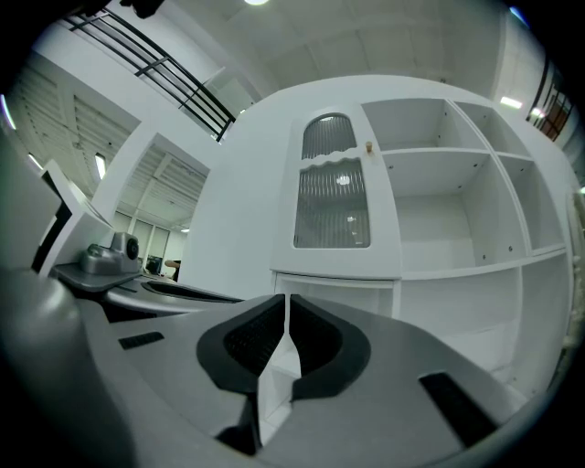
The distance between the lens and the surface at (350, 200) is 0.3 m.
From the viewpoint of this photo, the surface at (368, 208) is 0.3 m away.
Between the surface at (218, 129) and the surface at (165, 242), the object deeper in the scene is the surface at (165, 242).
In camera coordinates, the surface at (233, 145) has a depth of 1.5 m.
